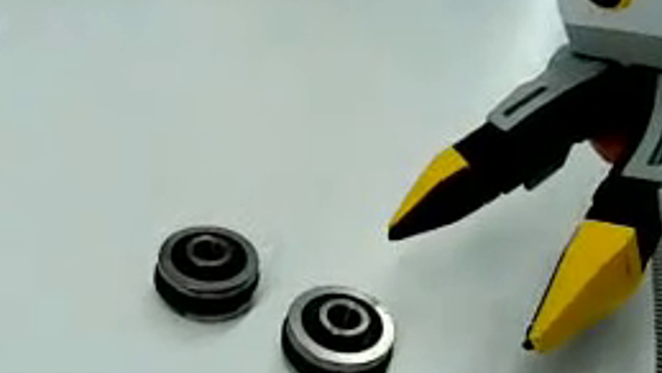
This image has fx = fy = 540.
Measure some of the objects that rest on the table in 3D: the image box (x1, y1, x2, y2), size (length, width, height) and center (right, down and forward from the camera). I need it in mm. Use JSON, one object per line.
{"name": "black metal bearing", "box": [153, 225, 258, 322], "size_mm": [40, 38, 21], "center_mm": [-51, 37, 219]}

